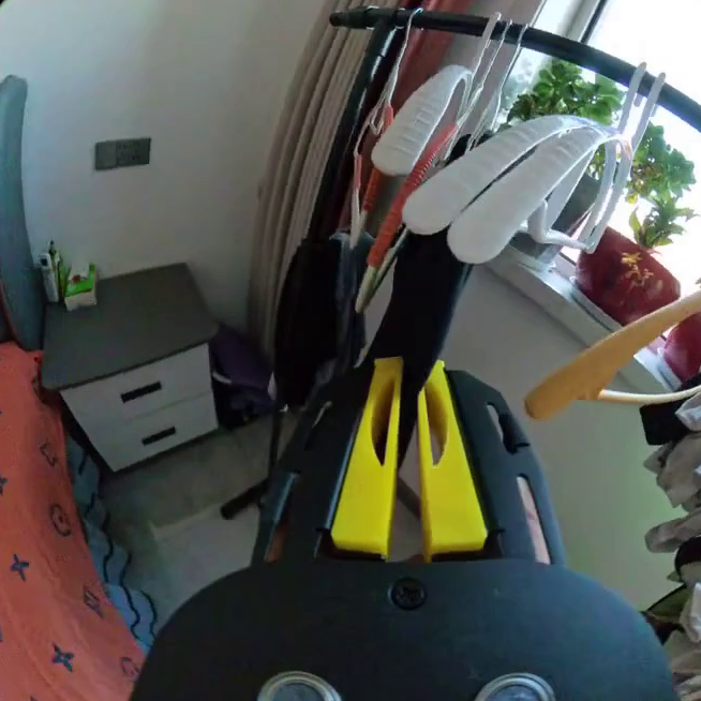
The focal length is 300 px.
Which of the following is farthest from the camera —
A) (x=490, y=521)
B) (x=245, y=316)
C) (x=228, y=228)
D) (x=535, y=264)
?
(x=245, y=316)

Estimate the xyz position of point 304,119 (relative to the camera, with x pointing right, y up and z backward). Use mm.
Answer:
(-156, 660, -726)

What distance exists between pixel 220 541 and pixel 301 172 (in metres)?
1.155

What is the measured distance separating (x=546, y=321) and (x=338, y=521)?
63.2 centimetres

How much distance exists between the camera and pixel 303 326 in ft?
1.790

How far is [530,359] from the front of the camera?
1.936 ft

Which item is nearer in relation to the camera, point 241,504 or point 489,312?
point 489,312

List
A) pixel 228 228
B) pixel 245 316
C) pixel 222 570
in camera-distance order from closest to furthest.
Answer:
pixel 222 570 < pixel 228 228 < pixel 245 316

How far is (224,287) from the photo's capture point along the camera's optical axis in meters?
1.136

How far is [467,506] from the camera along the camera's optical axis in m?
0.060

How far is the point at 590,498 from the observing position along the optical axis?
0.529m

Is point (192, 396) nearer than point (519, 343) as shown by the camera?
No

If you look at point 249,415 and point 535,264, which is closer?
point 535,264

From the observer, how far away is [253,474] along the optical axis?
103.6 centimetres

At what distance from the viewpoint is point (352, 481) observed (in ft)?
0.230

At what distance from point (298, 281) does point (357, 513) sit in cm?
46.0

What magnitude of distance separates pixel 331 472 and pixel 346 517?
0.042 feet

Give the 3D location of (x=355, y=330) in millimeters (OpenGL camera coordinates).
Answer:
(9, 39, -598)

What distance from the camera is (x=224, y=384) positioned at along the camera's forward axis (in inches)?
40.44

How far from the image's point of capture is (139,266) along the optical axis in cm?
86.8

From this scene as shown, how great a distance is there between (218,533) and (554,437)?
1.042 metres

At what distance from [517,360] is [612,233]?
0.348 metres

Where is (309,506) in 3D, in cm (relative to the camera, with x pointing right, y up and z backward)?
(-1.1, -3.6, -6.5)
